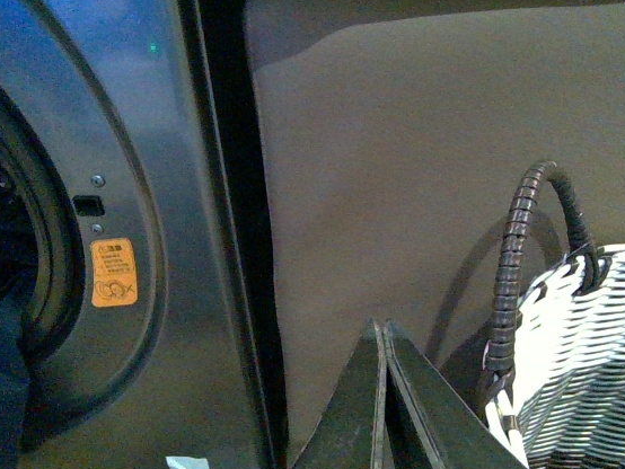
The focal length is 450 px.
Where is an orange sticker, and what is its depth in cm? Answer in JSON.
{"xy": [113, 274], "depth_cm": 34.5}
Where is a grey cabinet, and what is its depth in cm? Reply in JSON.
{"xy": [445, 156], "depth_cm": 29.9}
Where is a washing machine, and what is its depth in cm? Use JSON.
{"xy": [107, 178], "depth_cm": 30.3}
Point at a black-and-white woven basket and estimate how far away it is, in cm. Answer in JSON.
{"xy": [614, 360], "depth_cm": 38.6}
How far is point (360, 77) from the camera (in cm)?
27.5
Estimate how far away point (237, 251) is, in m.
0.347
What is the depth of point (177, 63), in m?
0.261
